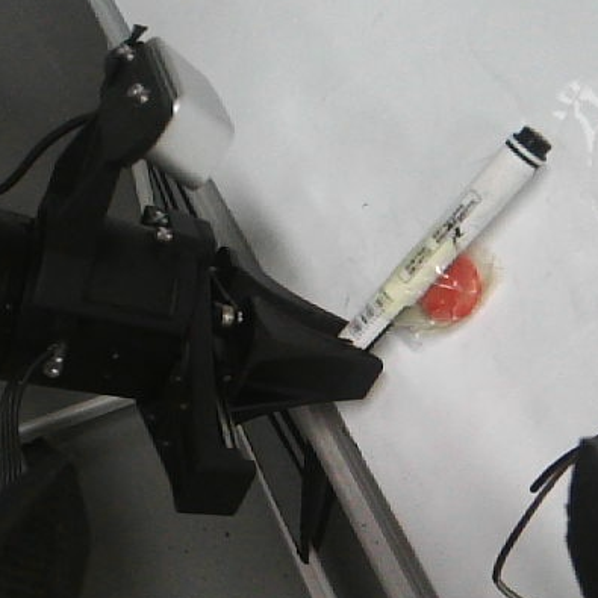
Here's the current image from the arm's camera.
[request] How does the arm need to move the fingertips, in the gripper frame, to reach the whiteboard at column 374, row 73 in inches?
[reply] right 0.9, then up 1.9, then forward 10.0
